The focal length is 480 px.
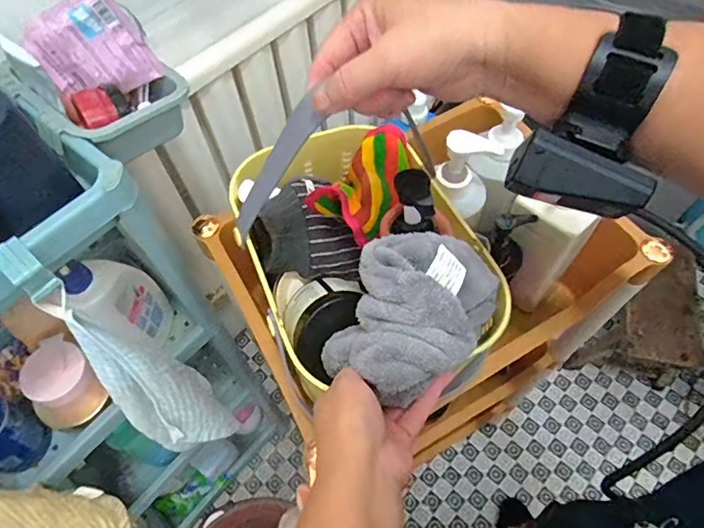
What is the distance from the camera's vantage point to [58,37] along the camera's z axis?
442 mm

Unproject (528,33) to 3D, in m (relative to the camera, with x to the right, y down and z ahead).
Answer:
(0.087, -0.114, 0.242)

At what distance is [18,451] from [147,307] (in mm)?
225

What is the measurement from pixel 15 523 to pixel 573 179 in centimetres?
59.6

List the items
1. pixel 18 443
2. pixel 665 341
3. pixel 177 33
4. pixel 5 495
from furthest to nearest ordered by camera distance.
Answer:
pixel 665 341 → pixel 177 33 → pixel 18 443 → pixel 5 495

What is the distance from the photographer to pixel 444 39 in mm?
247

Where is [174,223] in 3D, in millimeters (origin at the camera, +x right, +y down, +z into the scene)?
(-313, -72, 851)

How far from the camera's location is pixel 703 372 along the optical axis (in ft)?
4.107

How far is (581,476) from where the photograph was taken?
1.692ft

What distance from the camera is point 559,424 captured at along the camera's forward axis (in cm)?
54.4

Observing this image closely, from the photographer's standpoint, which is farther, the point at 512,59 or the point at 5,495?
the point at 5,495

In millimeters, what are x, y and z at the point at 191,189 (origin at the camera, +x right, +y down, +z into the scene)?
(-283, -132, 848)

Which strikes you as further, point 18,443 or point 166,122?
point 18,443

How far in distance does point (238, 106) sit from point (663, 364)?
41.18 inches

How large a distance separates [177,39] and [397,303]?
584mm

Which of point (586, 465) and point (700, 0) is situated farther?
point (700, 0)

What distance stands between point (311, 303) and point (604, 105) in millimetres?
273

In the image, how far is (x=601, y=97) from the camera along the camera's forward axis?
0.817ft

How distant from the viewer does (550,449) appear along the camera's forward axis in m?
0.531

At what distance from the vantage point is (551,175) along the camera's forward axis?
0.854ft

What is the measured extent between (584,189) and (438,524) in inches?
15.17

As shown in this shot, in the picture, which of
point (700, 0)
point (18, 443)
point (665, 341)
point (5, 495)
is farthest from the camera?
point (665, 341)

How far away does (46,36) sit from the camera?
1.440ft
